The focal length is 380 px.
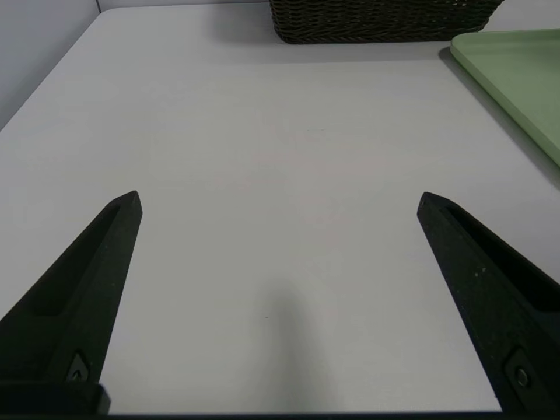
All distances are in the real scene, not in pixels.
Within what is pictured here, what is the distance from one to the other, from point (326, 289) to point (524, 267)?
124 mm

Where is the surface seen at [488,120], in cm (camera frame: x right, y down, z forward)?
(17.3, -7.5, 32.6)

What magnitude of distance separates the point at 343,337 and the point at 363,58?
32.4 centimetres

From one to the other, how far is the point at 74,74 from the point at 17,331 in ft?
1.331

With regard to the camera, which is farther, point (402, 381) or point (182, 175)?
point (182, 175)

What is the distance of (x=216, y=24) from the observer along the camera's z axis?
1.612ft

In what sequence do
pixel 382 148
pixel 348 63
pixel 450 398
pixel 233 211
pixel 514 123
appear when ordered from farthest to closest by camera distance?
pixel 348 63, pixel 514 123, pixel 382 148, pixel 233 211, pixel 450 398

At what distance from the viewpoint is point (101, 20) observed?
0.508 meters

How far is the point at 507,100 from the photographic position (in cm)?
32.7

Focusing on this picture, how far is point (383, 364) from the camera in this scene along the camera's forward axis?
0.583 feet

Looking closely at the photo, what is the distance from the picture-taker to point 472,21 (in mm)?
431

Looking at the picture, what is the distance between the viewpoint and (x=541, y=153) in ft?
0.968

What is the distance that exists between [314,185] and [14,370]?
0.222 m

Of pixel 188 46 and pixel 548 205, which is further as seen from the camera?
pixel 188 46

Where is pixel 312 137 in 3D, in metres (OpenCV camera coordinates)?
(0.026, -0.058, 0.307)

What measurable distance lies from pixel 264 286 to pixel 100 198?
0.135 m

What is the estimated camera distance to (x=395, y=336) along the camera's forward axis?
7.39 inches

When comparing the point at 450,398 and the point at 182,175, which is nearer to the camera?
the point at 450,398

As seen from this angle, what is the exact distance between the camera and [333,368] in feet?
0.575

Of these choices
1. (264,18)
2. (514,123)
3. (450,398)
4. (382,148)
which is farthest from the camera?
(264,18)

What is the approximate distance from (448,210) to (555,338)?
0.152ft

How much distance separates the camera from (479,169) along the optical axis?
0.281 m

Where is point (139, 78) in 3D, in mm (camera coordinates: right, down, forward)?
(-146, -137, 381)
